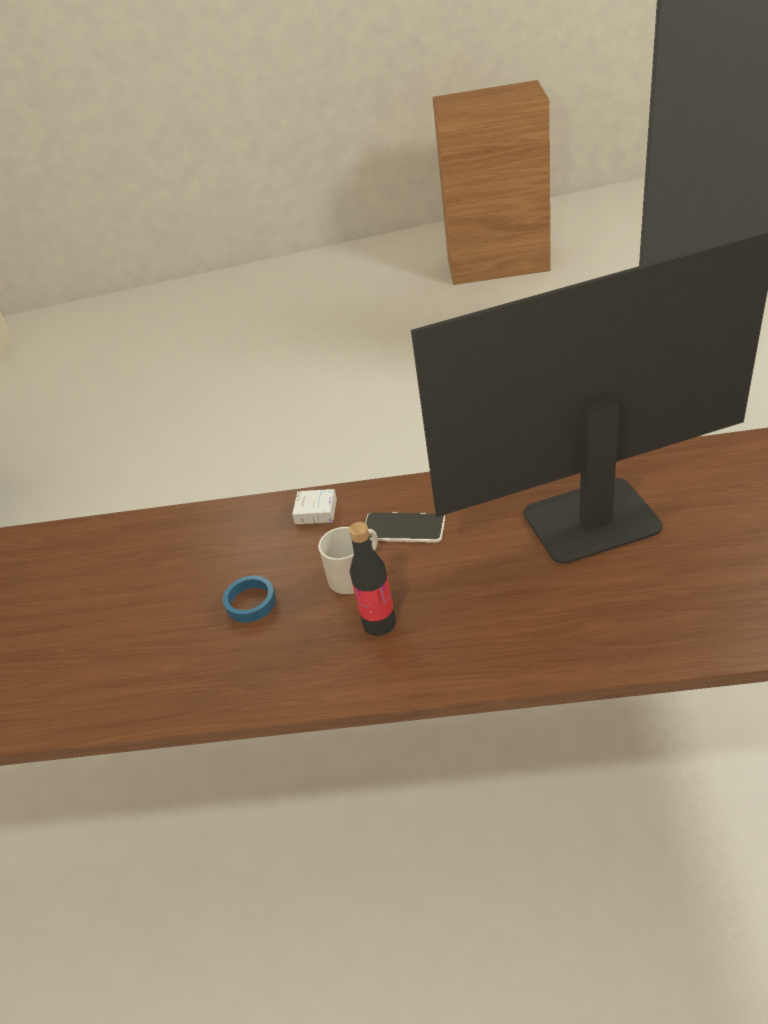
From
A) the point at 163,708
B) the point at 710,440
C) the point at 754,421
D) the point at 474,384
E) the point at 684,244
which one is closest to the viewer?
the point at 474,384

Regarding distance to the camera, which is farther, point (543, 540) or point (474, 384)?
point (543, 540)

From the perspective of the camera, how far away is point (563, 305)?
126.4 cm

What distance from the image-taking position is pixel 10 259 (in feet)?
12.713

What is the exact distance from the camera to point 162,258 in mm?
4002

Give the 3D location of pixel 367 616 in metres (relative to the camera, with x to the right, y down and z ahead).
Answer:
(-0.028, 0.178, 1.426)

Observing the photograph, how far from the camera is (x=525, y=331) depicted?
127.4 cm

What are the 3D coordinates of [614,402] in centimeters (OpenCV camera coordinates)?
(38.3, -18.2, 139.1)

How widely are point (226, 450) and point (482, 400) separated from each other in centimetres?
179.1

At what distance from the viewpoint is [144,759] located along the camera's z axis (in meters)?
2.067

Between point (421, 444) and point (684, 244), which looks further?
point (421, 444)

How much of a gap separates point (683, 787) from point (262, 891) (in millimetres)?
934

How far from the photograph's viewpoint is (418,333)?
1222 millimetres

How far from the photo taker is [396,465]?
9.110 feet

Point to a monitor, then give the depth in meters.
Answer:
(590, 388), 1.381 meters

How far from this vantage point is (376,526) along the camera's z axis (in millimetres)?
1651

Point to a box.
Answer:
(314, 506)

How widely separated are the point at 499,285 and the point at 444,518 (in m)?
2.202

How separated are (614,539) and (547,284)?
2.250 metres
